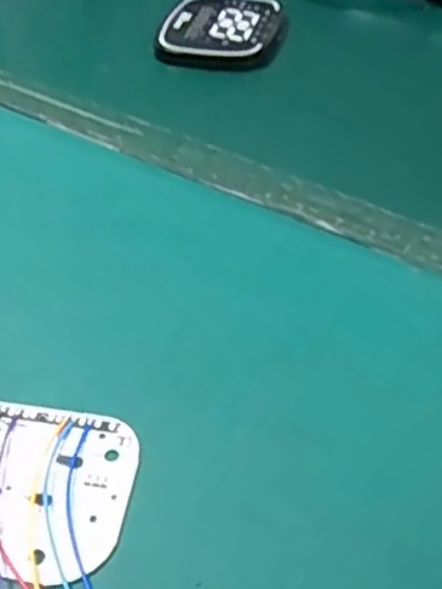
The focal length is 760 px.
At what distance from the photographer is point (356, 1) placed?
69.4 cm

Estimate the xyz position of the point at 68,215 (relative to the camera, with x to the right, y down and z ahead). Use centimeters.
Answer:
(-9.2, -4.7, 45.7)

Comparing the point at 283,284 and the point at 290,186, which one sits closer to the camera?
the point at 283,284

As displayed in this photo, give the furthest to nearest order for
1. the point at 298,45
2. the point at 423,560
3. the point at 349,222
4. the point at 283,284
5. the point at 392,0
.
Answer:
1. the point at 392,0
2. the point at 298,45
3. the point at 349,222
4. the point at 283,284
5. the point at 423,560

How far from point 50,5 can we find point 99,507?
599mm

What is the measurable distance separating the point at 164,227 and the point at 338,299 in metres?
0.11

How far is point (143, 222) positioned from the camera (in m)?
0.44

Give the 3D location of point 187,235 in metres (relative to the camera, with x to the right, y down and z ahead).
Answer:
(-0.020, -0.032, 0.435)

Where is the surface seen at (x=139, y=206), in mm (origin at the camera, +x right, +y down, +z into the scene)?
(-49, -52, 458)

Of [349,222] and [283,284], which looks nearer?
[283,284]

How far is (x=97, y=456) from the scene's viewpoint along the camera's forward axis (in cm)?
32.0

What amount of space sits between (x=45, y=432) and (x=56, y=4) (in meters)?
0.56

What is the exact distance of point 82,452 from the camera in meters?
0.32

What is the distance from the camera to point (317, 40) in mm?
635

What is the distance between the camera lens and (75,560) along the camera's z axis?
282 millimetres

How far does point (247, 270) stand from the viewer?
412mm

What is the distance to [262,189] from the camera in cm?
47.4

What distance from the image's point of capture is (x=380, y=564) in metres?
0.29

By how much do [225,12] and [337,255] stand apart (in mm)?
303

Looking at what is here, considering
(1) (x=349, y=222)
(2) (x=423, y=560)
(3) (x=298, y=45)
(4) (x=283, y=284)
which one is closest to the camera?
(2) (x=423, y=560)

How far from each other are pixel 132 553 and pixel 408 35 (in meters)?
0.54

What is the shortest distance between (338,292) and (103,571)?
184mm

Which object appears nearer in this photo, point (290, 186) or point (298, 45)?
point (290, 186)
